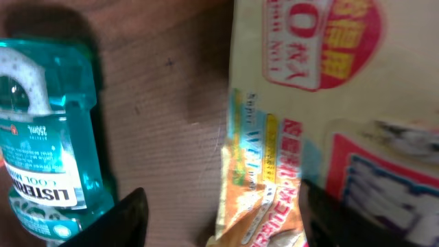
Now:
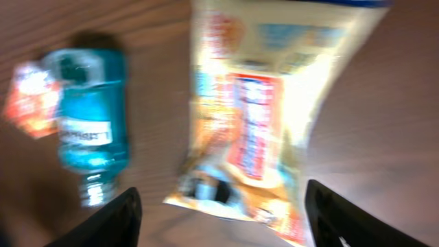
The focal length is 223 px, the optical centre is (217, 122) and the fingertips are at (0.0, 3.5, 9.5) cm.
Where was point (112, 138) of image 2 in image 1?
[77, 198]
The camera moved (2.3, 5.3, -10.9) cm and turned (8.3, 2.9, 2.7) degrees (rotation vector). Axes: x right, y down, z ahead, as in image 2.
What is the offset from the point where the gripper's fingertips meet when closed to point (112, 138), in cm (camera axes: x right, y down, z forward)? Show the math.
Match in image 1: (77, 198)
Lens distortion: small
With the camera's turn undone = (77, 198) rotated by (-8.3, -2.9, -2.7) degrees = (55, 247)
Disparity in y = 247 - 138 = 109 px
Pixels from centre = 247 - 122 = 125 px
Depth = (focal length · move down - pixels from centre · move ahead) / disparity = (223 · 5.3 - 125 · (-10.9)) / 109 = (1181.9 - (-1362.5)) / 109 = 2544.4 / 109 = 23.3 cm
Right of the camera = (x - centre x) · depth / focal length = (112 - 217) · 23.3 / 223 = -11.0 cm
Down from the camera = (y - centre y) · depth / focal length = (138 - 122) · 23.3 / 223 = 1.7 cm
Offset = (right, down, depth) - fingertips = (-11.0, 1.7, 23.3) - (0.0, 3.5, 9.5) = (-11.0, -1.8, 13.8) cm
Between the fingers? no
